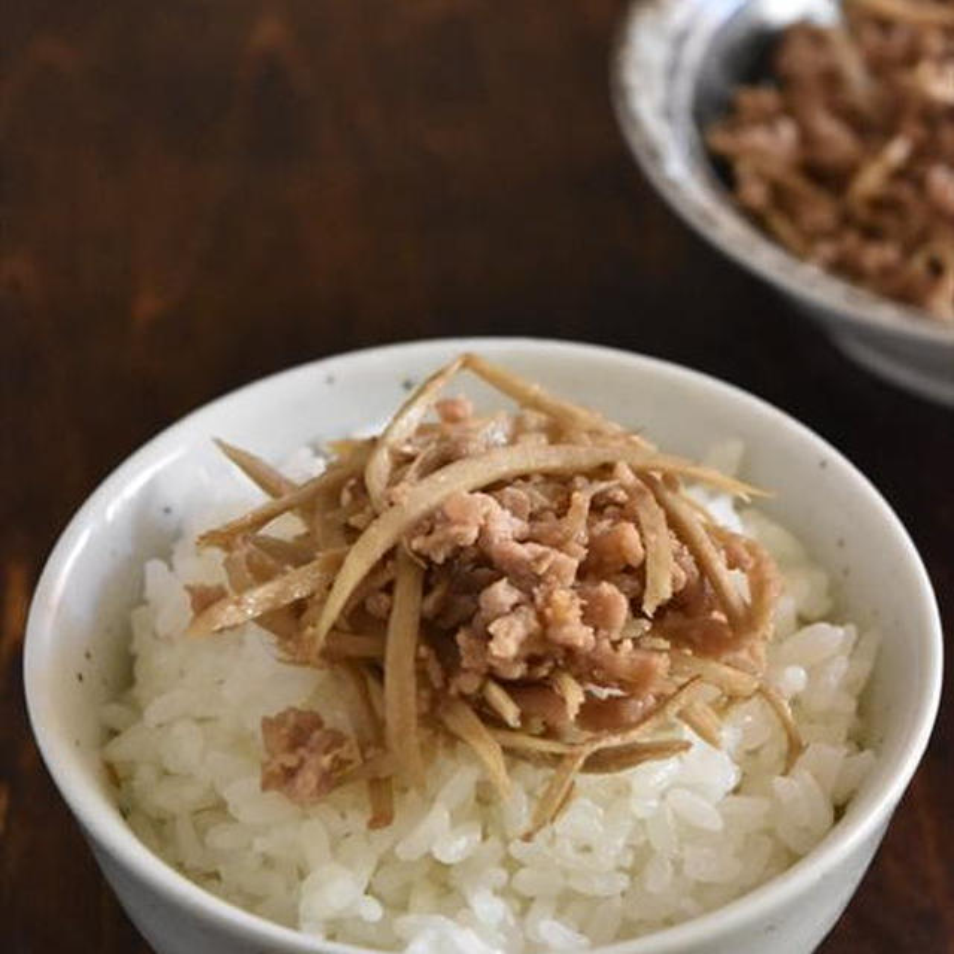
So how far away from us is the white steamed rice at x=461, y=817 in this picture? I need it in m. 0.333 metres
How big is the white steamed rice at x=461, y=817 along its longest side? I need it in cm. 9.3 centimetres
